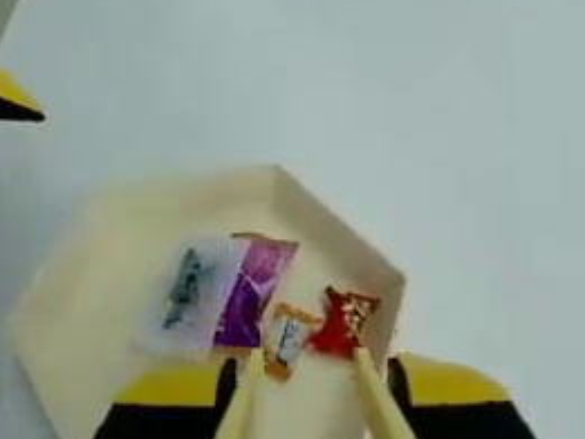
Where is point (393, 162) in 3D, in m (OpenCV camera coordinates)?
(0.077, -0.043, 0.353)

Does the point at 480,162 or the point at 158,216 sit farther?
the point at 480,162

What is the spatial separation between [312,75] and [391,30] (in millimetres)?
126

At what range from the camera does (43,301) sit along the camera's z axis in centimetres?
24.8

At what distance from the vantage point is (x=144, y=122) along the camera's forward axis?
1.241 feet

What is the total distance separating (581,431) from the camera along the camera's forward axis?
0.221 meters

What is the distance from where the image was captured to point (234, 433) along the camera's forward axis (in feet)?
0.254

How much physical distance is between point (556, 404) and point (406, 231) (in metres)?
0.153

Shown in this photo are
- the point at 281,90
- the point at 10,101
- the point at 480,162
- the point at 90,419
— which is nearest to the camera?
the point at 90,419

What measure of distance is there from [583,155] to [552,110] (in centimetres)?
6.2

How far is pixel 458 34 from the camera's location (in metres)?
0.475

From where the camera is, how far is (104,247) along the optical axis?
11.24 inches

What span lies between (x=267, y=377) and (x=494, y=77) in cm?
36.0

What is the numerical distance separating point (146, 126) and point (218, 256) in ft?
0.530

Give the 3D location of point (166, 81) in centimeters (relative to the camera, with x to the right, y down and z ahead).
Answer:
(-11.7, -12.5, 41.3)

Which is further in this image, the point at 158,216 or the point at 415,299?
the point at 158,216

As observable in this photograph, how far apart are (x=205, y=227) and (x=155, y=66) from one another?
0.208 metres

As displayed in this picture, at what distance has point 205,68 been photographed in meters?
0.425

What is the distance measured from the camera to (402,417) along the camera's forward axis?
8.1cm

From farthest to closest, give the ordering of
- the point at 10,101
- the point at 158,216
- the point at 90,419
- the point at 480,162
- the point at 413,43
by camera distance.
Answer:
the point at 413,43 > the point at 480,162 > the point at 158,216 > the point at 10,101 > the point at 90,419

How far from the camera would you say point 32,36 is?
1.547ft

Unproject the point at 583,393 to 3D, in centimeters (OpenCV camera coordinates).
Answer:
(17.4, 11.3, 23.6)

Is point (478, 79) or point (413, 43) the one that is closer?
point (478, 79)
